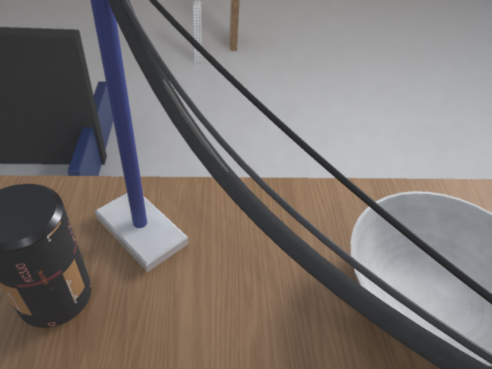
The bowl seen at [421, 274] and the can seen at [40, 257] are 360 mm apart.
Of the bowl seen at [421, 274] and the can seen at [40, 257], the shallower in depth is the can.
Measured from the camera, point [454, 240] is 458 mm away.
